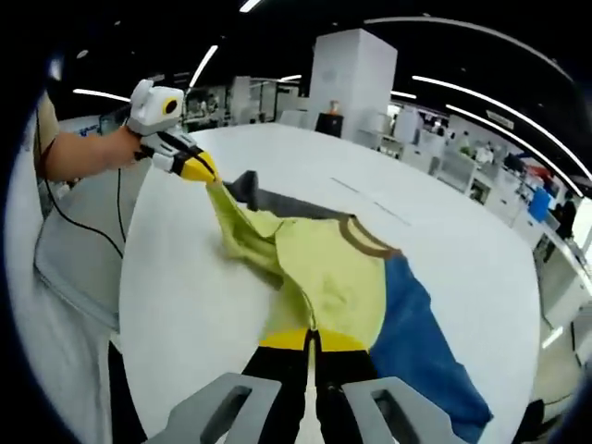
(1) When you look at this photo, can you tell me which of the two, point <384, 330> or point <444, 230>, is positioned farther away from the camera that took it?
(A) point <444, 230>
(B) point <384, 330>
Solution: A
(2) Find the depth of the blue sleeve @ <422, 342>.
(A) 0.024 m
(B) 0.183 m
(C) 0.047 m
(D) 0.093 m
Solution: B
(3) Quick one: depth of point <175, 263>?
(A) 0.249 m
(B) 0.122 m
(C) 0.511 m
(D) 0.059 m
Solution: A
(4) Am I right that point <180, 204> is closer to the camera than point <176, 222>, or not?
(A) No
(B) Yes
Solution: A
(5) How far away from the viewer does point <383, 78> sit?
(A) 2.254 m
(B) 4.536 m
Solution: A
